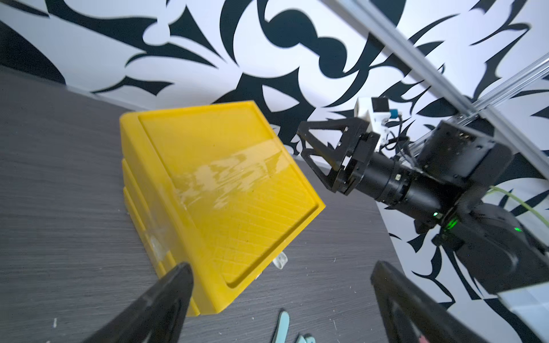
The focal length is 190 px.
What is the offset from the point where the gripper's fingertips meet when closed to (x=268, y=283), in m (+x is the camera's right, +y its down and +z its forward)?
(-0.025, 0.188, 0.315)

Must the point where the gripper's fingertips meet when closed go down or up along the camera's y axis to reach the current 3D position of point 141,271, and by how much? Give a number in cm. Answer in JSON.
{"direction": "down", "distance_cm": 11.3}

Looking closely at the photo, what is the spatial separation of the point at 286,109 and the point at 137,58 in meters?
0.36

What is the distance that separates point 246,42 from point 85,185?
390 millimetres

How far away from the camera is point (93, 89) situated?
1.406 feet

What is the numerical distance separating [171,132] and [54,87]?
39.8 centimetres

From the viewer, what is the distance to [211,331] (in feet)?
1.05

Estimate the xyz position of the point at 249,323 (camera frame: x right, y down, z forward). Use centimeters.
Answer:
(-5.7, 27.6, 35.5)

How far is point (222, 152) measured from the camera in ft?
0.77

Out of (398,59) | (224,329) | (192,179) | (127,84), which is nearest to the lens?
(192,179)

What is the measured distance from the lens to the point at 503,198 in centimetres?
55.3

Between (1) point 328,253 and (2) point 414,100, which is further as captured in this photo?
(2) point 414,100

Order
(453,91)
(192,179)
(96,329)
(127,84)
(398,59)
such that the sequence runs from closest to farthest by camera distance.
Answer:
(192,179)
(96,329)
(127,84)
(398,59)
(453,91)

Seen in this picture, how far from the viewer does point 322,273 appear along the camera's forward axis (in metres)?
0.50

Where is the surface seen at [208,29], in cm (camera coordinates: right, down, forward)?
(-14.0, -25.0, 37.6)

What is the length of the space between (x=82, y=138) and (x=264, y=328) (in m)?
0.49

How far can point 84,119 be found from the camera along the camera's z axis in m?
0.39

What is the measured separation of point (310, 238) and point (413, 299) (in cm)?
49.7

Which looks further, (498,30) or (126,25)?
(498,30)

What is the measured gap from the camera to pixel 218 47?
1.327ft

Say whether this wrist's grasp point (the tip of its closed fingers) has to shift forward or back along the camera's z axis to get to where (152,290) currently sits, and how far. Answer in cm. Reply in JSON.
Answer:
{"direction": "back", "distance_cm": 2.3}

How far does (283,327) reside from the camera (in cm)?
37.7

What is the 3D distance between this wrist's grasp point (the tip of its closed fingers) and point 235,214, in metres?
0.12

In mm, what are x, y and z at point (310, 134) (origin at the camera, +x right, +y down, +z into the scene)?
(40, -38, 250)

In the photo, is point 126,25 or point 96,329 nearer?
point 96,329

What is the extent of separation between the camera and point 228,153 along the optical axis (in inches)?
9.47

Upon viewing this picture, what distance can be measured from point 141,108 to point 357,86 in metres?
0.57
